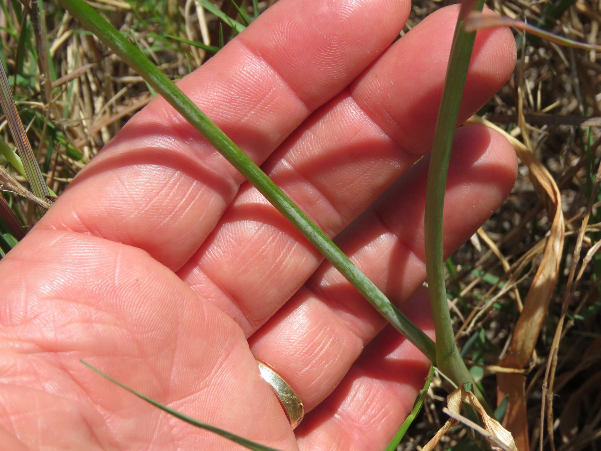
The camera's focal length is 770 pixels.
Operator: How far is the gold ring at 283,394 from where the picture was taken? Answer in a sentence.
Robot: From where the picture was taken, the gold ring at 283,394 is about 20.8 centimeters away.
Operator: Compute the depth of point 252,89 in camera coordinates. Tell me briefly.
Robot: Measured from the camera, point 252,89 is 19.8 centimeters away.
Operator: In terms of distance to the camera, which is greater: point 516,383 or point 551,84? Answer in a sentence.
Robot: Of point 516,383 and point 551,84, the one with the larger depth is point 551,84.
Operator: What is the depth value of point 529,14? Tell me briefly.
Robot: The scene depth at point 529,14 is 24.2 centimeters.
